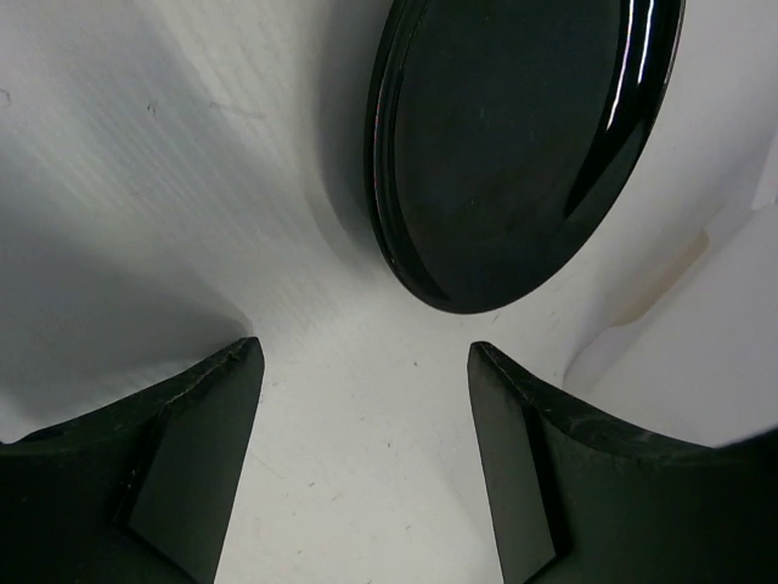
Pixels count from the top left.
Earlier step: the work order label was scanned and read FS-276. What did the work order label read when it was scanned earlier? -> It read FS-276.
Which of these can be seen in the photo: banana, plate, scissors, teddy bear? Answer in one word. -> Plate
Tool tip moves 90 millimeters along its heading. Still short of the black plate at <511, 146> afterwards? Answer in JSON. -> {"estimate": false}
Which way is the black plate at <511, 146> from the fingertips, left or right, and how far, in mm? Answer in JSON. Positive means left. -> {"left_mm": -52}
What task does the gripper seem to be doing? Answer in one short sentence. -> The open gripper seems to be reaching to pick up a black plate.
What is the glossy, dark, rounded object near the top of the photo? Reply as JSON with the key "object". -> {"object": "plate"}
